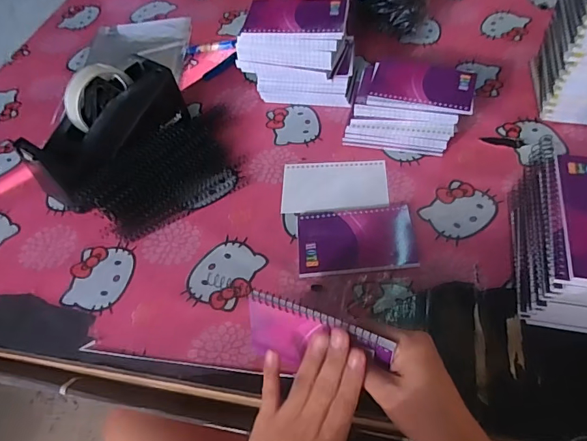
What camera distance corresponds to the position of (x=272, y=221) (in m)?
0.523

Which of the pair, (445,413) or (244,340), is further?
(244,340)

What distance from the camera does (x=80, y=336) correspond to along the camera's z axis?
460mm

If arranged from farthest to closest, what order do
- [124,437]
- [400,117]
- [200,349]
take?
1. [400,117]
2. [124,437]
3. [200,349]

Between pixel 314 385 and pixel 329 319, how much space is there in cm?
5.6

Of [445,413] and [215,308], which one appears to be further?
[215,308]

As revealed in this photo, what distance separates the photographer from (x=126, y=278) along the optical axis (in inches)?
19.78

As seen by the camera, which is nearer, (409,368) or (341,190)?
(409,368)

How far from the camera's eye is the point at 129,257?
0.517 m

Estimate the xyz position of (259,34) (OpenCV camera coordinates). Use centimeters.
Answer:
(-4.3, -23.8, 56.0)

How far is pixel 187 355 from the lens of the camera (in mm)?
438

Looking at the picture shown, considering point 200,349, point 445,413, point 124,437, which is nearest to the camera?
point 445,413

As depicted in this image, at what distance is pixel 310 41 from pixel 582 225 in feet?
1.240

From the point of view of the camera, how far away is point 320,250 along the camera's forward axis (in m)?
0.483

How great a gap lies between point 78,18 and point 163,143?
18.89 inches

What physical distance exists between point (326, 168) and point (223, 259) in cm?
17.7

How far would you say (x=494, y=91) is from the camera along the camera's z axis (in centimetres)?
61.0

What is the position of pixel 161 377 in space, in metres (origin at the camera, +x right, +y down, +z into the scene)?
(-0.129, 0.155, 0.437)

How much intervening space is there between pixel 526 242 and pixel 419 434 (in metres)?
0.221

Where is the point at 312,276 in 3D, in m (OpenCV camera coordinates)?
(0.021, 0.061, 0.470)

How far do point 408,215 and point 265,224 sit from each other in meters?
0.171

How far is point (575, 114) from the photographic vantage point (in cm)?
53.3

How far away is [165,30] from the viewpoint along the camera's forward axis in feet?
2.661
